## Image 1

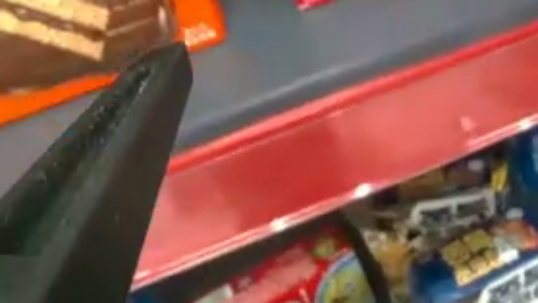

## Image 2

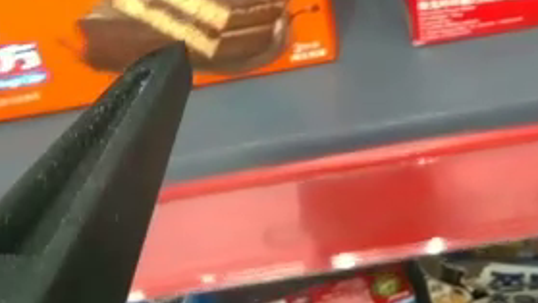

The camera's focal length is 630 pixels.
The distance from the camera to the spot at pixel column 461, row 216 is twenty-one centimetres.
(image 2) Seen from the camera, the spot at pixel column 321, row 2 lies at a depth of twenty-three centimetres.
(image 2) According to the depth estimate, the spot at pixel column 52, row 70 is twenty-five centimetres from the camera.
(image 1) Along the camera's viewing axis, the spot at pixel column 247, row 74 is twenty-four centimetres out.
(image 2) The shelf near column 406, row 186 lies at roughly twenty-one centimetres from the camera.
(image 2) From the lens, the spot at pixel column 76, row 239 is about nine centimetres away.
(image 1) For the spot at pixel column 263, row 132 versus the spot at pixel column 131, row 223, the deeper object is the spot at pixel column 263, row 132.
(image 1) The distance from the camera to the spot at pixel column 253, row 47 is twenty-five centimetres.
